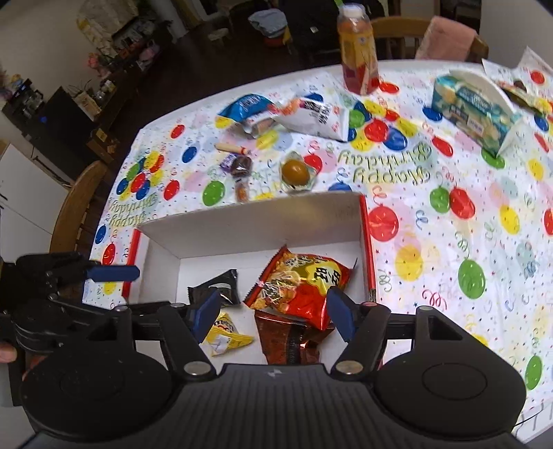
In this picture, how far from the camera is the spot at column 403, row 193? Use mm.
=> around 334 mm
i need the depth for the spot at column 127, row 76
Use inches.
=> around 92.0 in
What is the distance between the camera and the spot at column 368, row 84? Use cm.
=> around 41.6 cm
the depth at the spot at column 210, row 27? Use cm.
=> around 312.3 cm
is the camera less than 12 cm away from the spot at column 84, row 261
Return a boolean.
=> false
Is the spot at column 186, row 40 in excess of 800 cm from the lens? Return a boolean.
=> false
